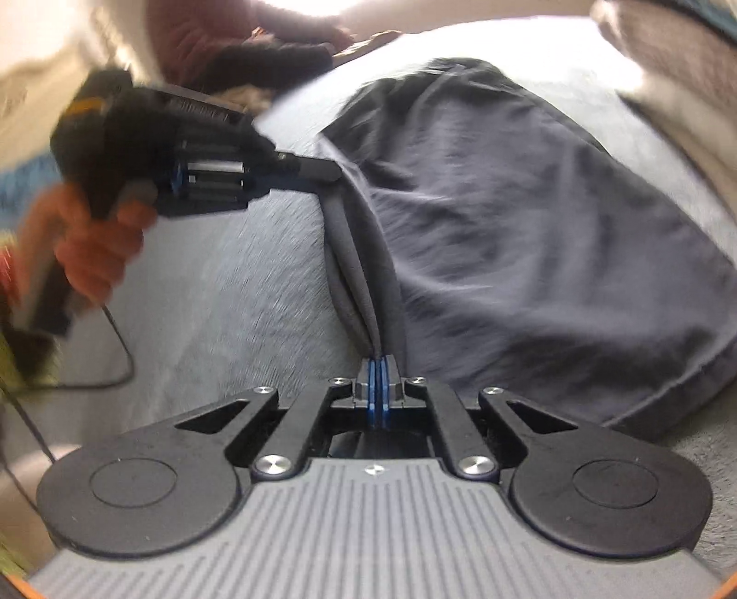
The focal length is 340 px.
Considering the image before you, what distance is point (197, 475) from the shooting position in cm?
5.1

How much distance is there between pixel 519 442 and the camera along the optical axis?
2.60 inches

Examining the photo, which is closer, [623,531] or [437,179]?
[623,531]

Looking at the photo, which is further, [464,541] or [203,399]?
[203,399]

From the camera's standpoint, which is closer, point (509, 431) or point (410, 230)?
point (509, 431)

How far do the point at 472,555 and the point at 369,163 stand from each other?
13.72 inches

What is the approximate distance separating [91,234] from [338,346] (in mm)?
200

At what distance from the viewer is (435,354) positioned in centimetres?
20.3

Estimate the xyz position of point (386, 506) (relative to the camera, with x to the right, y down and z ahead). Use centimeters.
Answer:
(0.2, 3.4, 4.9)

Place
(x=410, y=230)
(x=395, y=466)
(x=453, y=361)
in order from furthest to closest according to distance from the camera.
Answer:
(x=410, y=230) > (x=453, y=361) > (x=395, y=466)

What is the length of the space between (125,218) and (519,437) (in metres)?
0.26

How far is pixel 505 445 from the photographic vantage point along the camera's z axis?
72mm

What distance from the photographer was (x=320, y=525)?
0.04 m

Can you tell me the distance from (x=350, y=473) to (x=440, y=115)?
1.269 feet

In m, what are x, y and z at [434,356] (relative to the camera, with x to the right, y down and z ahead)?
(0.034, 0.033, 0.202)

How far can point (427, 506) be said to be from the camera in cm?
4.9

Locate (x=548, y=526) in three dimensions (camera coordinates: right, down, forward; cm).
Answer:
(2.7, 3.6, 4.1)

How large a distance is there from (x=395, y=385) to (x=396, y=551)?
2.73 inches

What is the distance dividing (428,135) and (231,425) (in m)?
0.35

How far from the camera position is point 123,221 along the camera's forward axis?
191mm

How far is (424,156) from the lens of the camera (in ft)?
1.06

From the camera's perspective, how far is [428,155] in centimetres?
32.1

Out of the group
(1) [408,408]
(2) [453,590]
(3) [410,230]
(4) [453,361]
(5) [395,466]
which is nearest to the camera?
(2) [453,590]
